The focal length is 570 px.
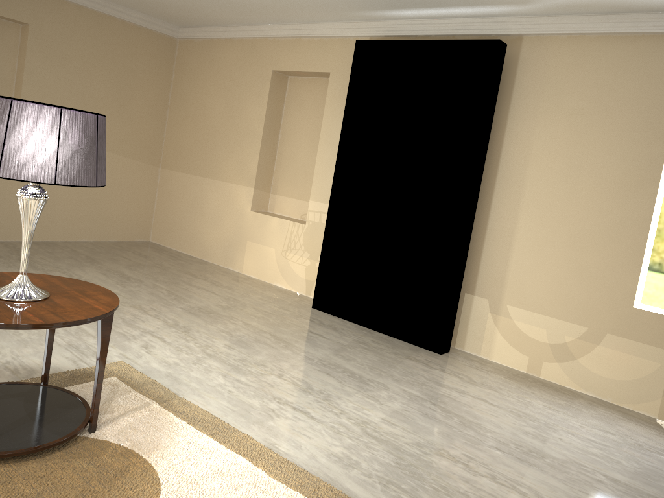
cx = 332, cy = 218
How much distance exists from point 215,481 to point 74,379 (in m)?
0.99

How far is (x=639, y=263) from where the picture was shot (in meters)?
3.45

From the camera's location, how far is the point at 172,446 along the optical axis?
2.15 meters

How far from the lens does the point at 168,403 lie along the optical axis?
250cm

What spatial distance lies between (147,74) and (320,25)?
2.12 metres

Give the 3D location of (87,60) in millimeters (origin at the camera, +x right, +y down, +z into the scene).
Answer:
(-2341, -1507, 5491)

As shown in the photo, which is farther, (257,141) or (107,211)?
(107,211)

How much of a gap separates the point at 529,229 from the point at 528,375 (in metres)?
0.97

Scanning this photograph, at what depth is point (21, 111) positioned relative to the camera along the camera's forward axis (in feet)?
5.91

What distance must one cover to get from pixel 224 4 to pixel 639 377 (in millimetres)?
4199

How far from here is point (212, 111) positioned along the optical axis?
585cm

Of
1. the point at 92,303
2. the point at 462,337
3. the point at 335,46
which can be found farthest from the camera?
the point at 335,46

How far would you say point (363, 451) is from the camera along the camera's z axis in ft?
7.82

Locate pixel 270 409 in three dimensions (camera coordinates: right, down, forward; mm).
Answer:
(-282, 879, 2638)

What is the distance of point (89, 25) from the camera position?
214 inches

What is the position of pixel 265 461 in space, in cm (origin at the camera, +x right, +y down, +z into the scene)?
(-25, 91, 215)

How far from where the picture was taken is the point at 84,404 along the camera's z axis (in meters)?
2.27

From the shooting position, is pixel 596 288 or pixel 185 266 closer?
pixel 596 288

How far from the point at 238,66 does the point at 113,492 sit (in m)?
4.49

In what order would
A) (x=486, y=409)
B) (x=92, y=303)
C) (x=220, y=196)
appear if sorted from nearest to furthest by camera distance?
(x=92, y=303)
(x=486, y=409)
(x=220, y=196)

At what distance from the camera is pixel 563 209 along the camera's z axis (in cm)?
373

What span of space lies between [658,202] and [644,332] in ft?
2.58

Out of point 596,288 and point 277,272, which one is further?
point 277,272
